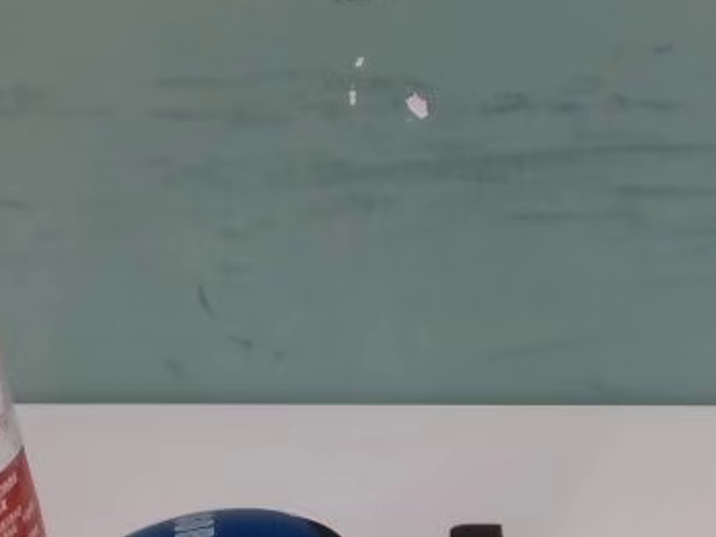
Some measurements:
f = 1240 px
* **distance camera to the spot at pixel (101,521):** 17.6in
* **3D distance between the spot at pixel (3,439) and the spot at pixel (77,68):** 12.1in
* **the spot at pixel (77,68) distance to camera:** 21.0in
* **the spot at pixel (231,422) camera range:** 20.7in
* **camera-to-spot at pixel (145,435) distance:** 20.7in
* **the spot at pixel (120,204) / the spot at pixel (402,340) distance:** 5.3in
* **camera-nearest of the spot at pixel (402,340) and the spot at pixel (3,439):** The spot at pixel (3,439)
* **the spot at pixel (120,204) observed depth:** 21.4in
